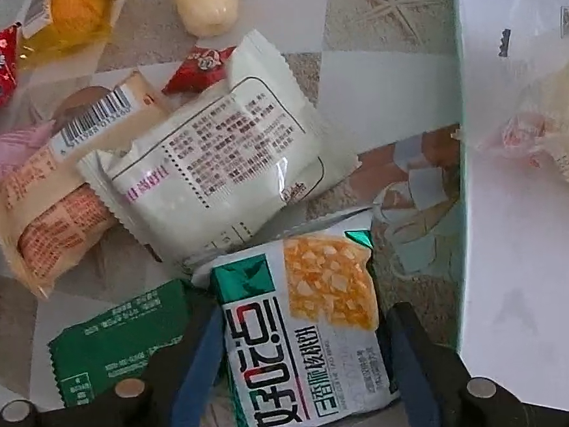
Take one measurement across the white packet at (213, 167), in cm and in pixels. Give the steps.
Real size ≈ 8.0 cm
Edges: (130, 230), (306, 98)
Size in pixels = √((306 - 130)² + (230 - 98)²) = 220 px
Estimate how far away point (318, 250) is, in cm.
11.8
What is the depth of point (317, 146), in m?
0.14
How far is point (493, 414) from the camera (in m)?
0.07
